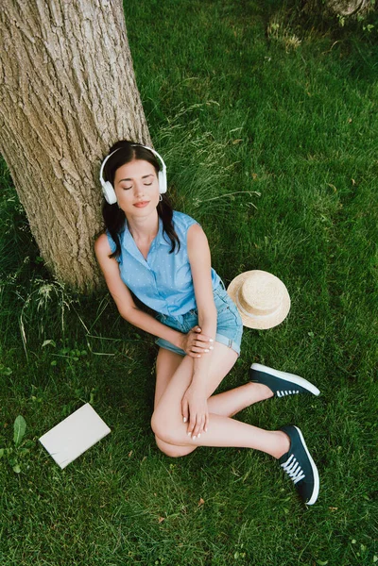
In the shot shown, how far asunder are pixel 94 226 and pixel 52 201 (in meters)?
0.31

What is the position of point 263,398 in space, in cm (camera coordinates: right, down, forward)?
(51, 80, 308)

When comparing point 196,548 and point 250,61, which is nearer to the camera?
point 196,548

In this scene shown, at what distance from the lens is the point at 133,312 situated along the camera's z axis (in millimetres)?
2941

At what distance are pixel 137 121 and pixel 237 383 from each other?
1902 mm

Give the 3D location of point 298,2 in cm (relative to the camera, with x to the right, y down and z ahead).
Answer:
(115, -296, 471)

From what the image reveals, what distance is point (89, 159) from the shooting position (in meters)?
2.59

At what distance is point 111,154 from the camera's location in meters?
2.58

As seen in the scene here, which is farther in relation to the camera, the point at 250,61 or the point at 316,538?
the point at 250,61

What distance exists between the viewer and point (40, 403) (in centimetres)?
301

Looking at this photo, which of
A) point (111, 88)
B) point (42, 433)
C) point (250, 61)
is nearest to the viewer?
point (111, 88)

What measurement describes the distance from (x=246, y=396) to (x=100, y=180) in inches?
67.3

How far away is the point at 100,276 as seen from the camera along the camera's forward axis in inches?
129

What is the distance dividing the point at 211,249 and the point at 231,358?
1.06 metres

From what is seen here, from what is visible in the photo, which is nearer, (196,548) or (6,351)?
(196,548)

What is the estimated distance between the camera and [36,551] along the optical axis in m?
2.59

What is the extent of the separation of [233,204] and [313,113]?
52.1 inches

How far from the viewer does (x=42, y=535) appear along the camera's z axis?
2.62 m

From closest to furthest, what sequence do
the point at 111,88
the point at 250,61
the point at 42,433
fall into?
1. the point at 111,88
2. the point at 42,433
3. the point at 250,61

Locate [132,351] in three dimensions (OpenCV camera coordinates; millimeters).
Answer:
(-407, 496, 3232)

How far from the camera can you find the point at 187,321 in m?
2.94

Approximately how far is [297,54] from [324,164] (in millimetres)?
1446

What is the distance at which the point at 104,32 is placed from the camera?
2.24 metres
